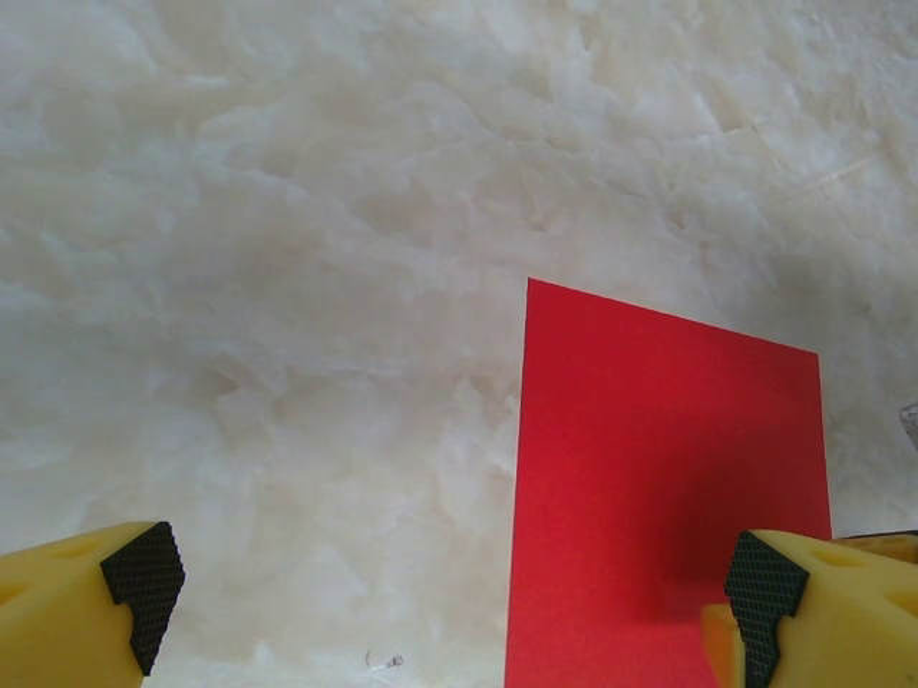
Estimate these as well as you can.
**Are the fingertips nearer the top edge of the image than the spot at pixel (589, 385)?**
No.

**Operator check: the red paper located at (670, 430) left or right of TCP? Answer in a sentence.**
To grasp the red paper located at (670, 430), the jaws have to slide right.

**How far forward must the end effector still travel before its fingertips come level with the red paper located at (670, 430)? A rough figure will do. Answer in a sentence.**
Along the tool axis, the red paper located at (670, 430) sits beyond the tool tip by 15 centimetres.

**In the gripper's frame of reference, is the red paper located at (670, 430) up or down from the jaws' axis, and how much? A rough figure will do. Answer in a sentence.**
The up/down move of the end effector in its own frame that lines it up with the red paper located at (670, 430) is 7 centimetres down.

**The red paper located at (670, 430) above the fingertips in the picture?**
Yes.

